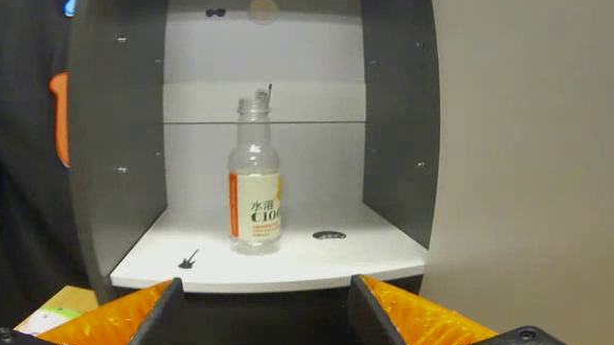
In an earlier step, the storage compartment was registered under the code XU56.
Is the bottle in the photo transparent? Yes, the bottle is transparent.
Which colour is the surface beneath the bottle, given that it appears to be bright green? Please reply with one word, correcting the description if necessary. White
Depth reading at the open dark cabinet @ (112,102)? 11.8 inches
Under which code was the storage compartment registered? The storage compartment was registered under the code XU56.
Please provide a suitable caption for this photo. A labelled bottle stands inside an open cabinet, viewed from above a robotic gripper.
